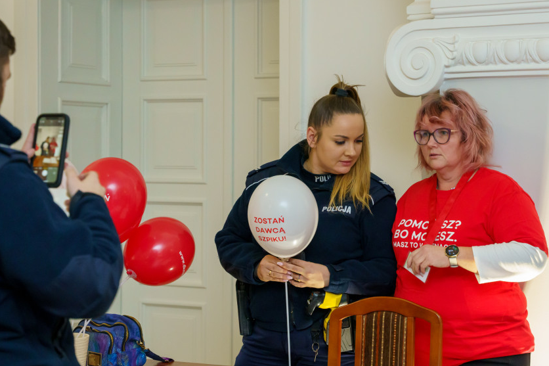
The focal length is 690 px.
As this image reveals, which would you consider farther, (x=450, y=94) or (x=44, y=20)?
(x=44, y=20)

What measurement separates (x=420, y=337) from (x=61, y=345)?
1375 millimetres

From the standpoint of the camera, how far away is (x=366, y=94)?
3.10 m

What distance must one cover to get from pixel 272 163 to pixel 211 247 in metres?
1.13

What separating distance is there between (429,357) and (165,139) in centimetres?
219

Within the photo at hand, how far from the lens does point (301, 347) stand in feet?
8.08

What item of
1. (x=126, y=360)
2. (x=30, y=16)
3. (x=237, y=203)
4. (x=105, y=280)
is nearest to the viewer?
(x=105, y=280)

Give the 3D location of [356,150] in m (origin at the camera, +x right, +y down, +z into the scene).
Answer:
(0.31, -0.12, 2.59)

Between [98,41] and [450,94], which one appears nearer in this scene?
[450,94]

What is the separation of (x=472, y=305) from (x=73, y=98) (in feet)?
8.24

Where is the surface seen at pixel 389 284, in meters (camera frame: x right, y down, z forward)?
(0.42, 0.38, 2.53)

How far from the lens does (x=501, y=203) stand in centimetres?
225

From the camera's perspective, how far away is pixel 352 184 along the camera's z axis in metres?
2.61

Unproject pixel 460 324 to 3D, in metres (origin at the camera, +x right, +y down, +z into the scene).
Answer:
(0.61, 0.47, 2.24)

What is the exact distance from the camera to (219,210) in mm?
3789

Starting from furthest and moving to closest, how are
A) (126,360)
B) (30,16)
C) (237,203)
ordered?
(30,16)
(237,203)
(126,360)

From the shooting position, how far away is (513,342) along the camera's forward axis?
2214mm

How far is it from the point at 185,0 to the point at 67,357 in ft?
9.65

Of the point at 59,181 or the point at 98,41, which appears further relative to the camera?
the point at 98,41

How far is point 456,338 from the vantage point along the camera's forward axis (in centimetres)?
224

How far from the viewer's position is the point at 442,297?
2290 mm

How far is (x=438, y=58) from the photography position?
8.67ft

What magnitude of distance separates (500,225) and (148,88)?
7.83 feet
